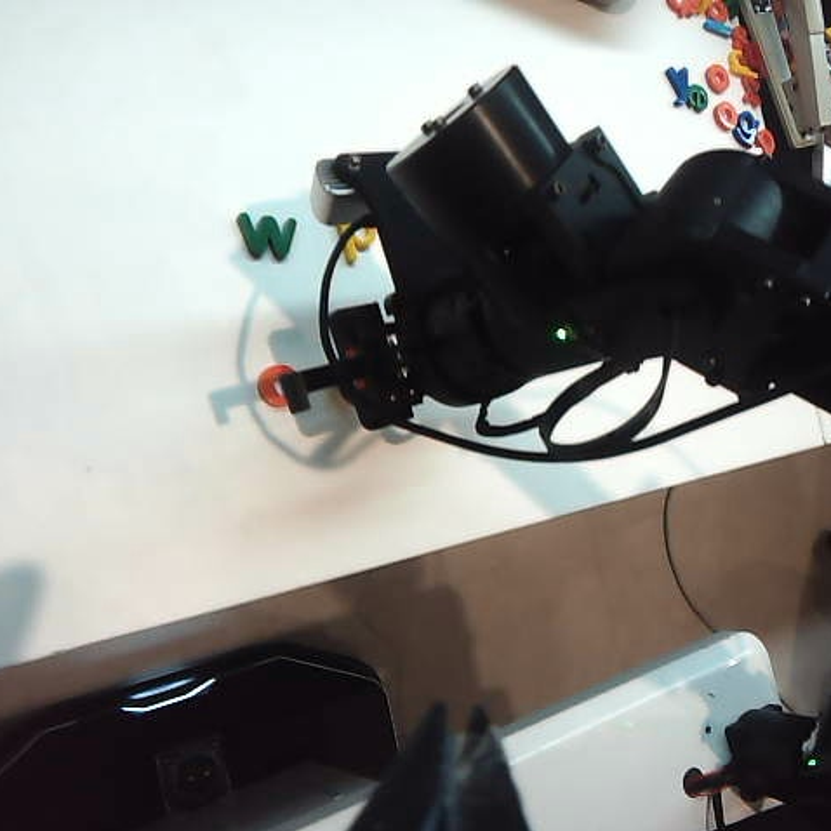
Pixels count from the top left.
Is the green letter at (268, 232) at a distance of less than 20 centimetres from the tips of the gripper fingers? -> no
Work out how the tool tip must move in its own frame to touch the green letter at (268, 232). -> 14.6 centimetres to the left; 4.6 centimetres down; 38.2 centimetres forward
